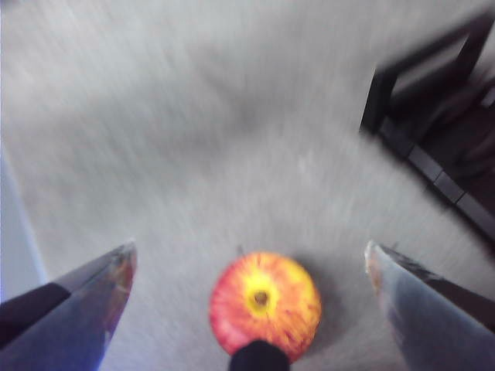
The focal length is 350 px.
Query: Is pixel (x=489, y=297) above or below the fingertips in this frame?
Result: below
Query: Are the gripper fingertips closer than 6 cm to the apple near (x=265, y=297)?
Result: no
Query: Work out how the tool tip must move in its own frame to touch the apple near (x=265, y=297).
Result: 0.7 cm to the right, then 6.5 cm down, then 5.4 cm forward
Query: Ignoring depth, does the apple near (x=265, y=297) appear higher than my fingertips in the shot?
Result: no
